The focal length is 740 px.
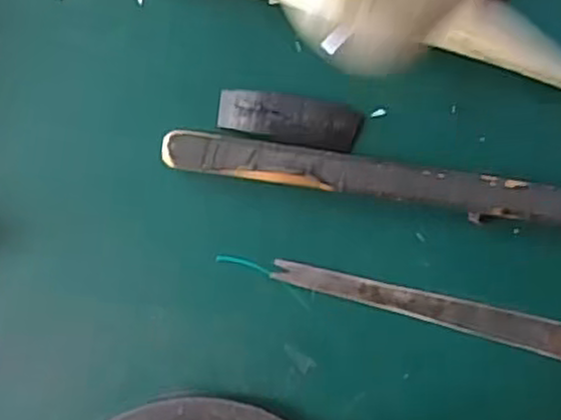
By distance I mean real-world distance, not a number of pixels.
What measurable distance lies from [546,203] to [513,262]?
4.4 cm

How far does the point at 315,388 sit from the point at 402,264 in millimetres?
91

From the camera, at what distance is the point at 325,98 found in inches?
16.96

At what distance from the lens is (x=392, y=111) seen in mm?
435

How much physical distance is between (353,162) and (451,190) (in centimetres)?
5.8

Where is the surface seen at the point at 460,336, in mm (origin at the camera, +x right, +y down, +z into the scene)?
(107, 75, 434)

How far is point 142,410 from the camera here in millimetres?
426

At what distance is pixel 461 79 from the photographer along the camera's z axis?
43.3 centimetres

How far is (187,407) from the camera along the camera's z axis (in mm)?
425

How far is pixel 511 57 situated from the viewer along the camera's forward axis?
42.6cm

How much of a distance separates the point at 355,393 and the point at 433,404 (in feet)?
0.156

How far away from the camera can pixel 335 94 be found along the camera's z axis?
1.413 feet

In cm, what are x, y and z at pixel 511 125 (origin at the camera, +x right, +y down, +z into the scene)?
(13.6, -5.0, 43.1)

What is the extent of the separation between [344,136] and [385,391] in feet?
0.507

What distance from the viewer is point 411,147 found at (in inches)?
17.26

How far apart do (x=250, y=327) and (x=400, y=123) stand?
0.493 feet

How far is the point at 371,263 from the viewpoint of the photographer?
1.453 ft

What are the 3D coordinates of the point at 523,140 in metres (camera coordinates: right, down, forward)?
(0.142, -0.041, 0.428)
